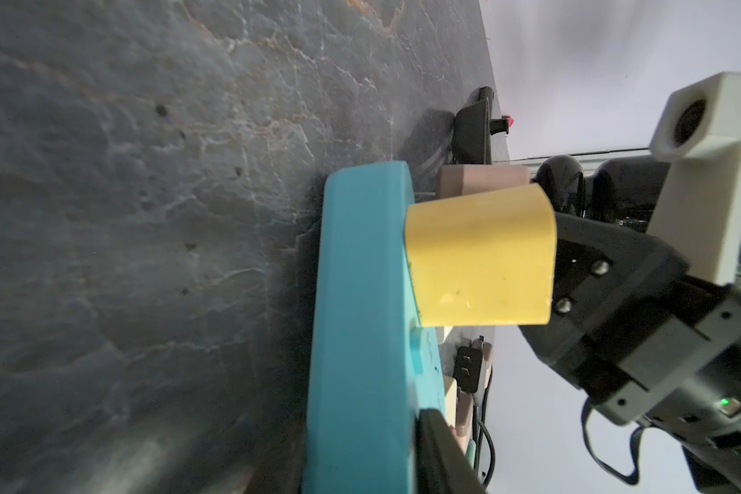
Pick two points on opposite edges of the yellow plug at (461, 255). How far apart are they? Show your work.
Physical size ~ 3.9 cm
Edges: (407, 257), (555, 253)
Apparent size = sqrt((555 - 407)**2 + (257 - 253)**2) = 148 px
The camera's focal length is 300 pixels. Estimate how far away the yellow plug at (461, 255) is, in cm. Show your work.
Distance = focal length * physical size / apparent size = 300 * 3.9 / 148 = 7.9 cm
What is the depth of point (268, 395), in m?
0.103
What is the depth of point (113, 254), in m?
0.063
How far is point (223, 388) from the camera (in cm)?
8.7
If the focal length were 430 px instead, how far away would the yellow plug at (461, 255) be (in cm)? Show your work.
Distance = focal length * physical size / apparent size = 430 * 3.9 / 148 = 11.3 cm
